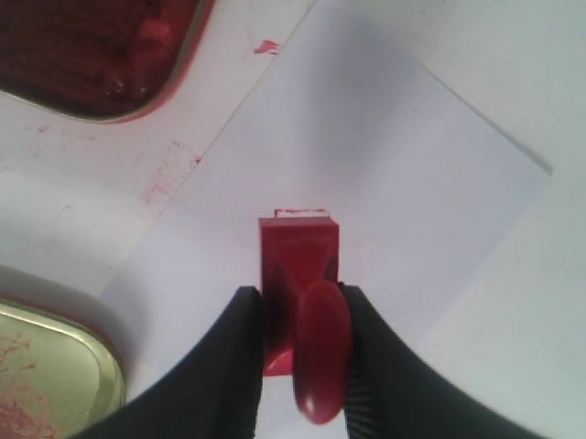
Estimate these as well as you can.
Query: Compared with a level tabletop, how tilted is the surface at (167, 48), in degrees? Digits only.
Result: 30
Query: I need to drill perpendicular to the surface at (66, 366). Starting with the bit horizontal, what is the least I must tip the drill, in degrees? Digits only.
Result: 89
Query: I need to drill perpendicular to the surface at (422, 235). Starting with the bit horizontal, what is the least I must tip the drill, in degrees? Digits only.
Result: 90
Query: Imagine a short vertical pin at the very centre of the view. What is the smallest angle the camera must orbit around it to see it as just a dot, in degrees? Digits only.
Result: 12
